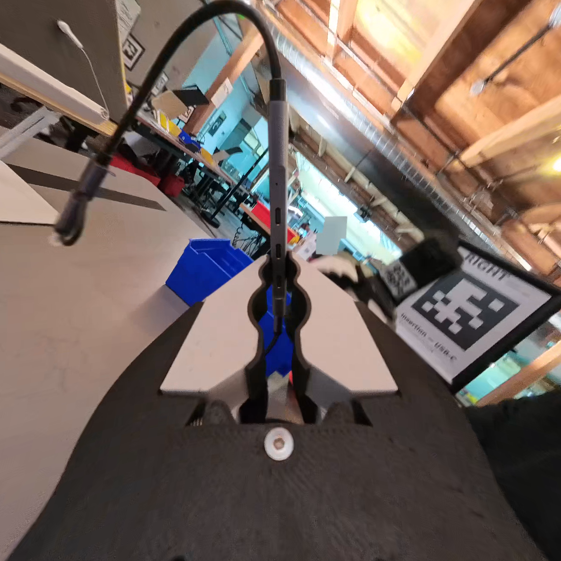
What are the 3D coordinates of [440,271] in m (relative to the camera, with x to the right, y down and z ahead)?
(0.163, -0.009, 0.240)

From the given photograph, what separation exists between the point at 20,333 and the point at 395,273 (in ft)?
1.265

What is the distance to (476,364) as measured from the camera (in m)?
0.528

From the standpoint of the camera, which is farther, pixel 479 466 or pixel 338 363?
pixel 338 363

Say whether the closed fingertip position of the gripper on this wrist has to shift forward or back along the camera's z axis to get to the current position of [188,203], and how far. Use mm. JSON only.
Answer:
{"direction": "forward", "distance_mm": 3803}

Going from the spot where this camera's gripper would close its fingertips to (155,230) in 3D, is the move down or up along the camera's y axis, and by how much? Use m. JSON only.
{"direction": "up", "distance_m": 0.111}

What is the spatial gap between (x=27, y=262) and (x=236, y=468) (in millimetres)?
377

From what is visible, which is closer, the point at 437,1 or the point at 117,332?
the point at 117,332

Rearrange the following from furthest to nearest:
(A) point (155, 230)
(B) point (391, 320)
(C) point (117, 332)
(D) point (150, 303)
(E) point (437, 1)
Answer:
1. (E) point (437, 1)
2. (A) point (155, 230)
3. (D) point (150, 303)
4. (C) point (117, 332)
5. (B) point (391, 320)

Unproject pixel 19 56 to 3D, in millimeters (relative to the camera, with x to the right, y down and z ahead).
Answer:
(-253, -217, 228)

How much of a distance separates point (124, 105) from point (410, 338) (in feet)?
2.526

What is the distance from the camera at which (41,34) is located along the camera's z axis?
0.261 meters

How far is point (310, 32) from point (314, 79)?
83.2 centimetres

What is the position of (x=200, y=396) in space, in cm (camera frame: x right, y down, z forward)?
(-2.1, 3.1, 6.2)

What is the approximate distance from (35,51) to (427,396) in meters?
0.456

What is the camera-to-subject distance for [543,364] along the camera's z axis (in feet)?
12.508

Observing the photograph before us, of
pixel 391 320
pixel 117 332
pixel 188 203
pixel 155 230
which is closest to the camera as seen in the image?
pixel 391 320

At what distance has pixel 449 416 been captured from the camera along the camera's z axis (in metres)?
0.058

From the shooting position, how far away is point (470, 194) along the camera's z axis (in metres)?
3.671

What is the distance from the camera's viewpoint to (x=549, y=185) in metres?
2.985

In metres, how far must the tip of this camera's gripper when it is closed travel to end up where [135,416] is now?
0.112

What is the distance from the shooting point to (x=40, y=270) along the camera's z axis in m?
0.284

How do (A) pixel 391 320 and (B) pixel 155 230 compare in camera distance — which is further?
(B) pixel 155 230

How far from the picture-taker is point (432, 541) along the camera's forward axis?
38mm

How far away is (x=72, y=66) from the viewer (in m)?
0.296

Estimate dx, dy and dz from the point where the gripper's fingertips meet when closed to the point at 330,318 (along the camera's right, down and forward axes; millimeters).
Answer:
(18, 30, -65)

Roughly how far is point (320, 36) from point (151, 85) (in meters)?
5.075
